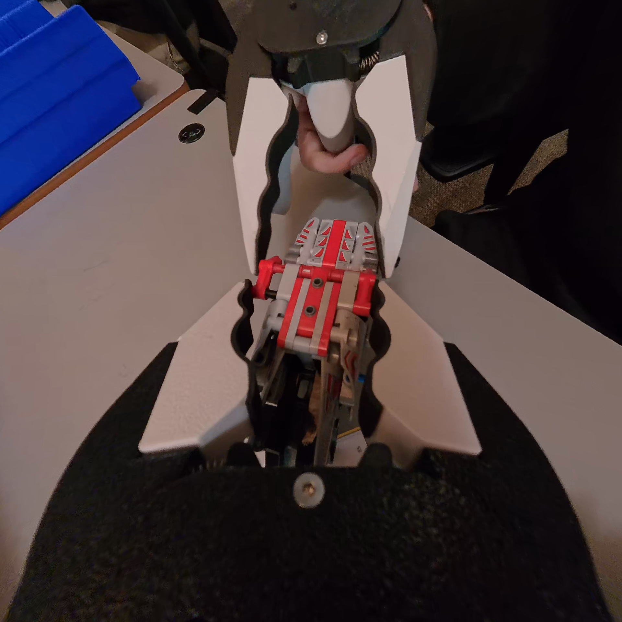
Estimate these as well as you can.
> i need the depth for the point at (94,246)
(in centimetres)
28.9 centimetres
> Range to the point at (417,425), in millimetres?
65 millimetres
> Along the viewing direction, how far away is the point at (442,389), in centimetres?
7.5 centimetres
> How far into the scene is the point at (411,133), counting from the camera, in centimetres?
12.3 centimetres
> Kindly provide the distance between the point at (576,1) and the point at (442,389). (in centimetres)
32.3 centimetres
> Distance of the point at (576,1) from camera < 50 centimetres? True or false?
True
